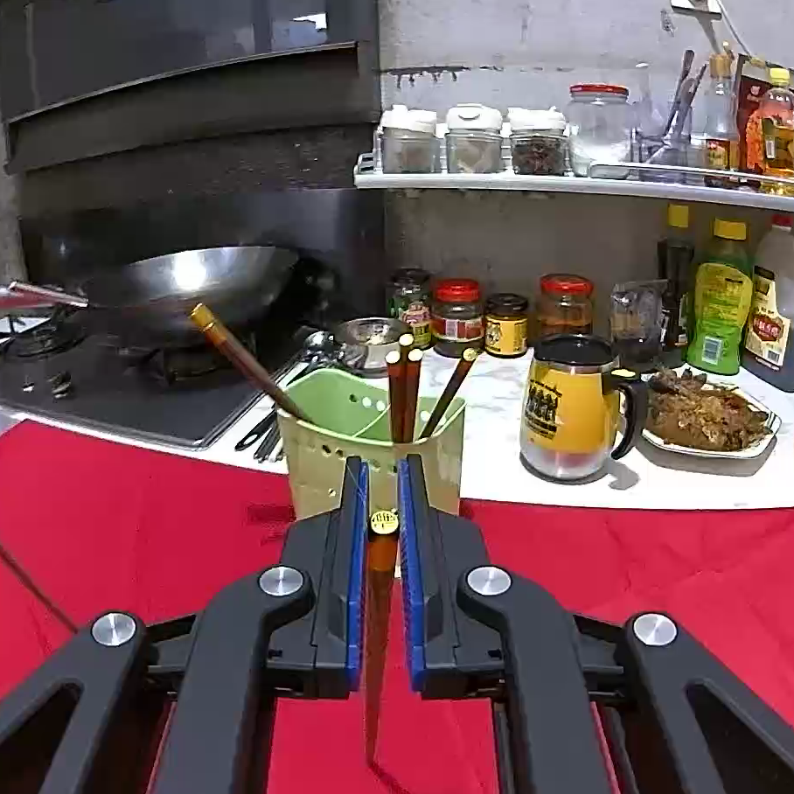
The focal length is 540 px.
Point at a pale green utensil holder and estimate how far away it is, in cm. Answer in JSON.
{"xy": [351, 407], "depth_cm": 48.2}
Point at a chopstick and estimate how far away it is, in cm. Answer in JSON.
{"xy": [200, 316], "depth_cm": 37.1}
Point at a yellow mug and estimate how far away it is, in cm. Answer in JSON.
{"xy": [574, 394], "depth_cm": 48.5}
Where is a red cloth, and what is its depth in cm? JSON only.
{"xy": [128, 504], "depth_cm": 49.7}
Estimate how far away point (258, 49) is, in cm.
77.7
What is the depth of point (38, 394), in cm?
73.2
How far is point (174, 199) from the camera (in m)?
0.966
